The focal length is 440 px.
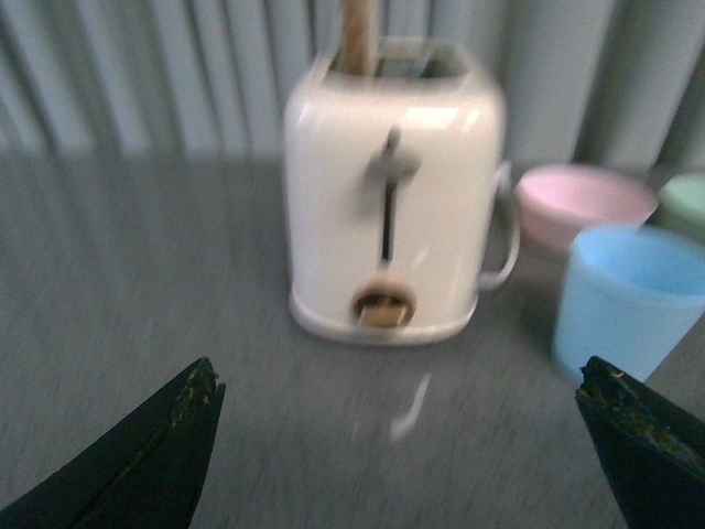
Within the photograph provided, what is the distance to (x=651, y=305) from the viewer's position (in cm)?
22.7

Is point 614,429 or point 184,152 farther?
point 184,152

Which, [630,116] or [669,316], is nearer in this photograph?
[669,316]

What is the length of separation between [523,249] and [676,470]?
0.354 metres

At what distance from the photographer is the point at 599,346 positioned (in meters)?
0.257

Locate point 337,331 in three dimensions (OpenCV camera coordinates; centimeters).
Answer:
(-1.0, 4.0, 29.4)

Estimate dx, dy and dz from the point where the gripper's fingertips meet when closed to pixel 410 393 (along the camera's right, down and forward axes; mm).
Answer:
(27, 55, 170)

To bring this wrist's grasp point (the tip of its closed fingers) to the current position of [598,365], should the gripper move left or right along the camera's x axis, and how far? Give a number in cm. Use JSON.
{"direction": "right", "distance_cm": 4.4}

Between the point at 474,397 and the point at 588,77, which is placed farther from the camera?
the point at 588,77

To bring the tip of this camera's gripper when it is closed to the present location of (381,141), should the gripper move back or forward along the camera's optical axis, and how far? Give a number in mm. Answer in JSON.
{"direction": "forward", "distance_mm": 116}

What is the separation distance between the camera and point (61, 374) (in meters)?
0.285

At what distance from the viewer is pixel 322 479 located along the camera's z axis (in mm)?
226

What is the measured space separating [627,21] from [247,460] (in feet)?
2.048

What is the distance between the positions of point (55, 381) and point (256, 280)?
0.155 metres

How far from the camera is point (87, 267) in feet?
1.266

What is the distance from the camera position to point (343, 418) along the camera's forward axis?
0.842 feet

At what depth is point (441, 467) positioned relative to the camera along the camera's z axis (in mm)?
232

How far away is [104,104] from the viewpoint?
23.91 inches

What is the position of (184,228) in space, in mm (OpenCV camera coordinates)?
(-169, -43, 443)

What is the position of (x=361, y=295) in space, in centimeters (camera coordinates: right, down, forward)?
(0.6, 1.5, 26.6)

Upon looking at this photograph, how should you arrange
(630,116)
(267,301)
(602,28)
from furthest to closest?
(630,116), (602,28), (267,301)

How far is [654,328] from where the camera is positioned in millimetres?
236

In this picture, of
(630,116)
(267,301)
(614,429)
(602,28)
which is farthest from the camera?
(630,116)

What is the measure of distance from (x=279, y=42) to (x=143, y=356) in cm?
41.1

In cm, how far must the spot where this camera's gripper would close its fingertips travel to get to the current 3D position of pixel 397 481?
15.2

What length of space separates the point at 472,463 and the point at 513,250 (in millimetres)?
219

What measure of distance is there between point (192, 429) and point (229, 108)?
1.872 ft
